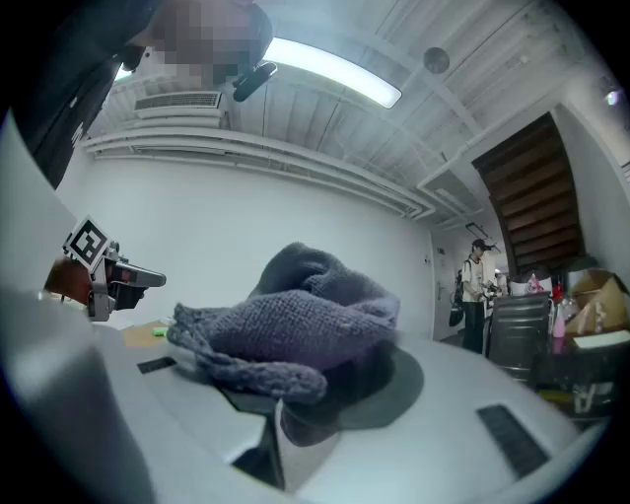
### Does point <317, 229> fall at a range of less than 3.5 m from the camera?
Yes.

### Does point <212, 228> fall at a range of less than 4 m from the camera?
Yes.

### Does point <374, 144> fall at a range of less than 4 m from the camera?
Yes.

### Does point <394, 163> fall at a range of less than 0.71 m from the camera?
No.

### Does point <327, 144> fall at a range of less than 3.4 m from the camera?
Yes.

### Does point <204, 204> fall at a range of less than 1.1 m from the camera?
No.

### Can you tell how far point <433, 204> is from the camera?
2.10 m.

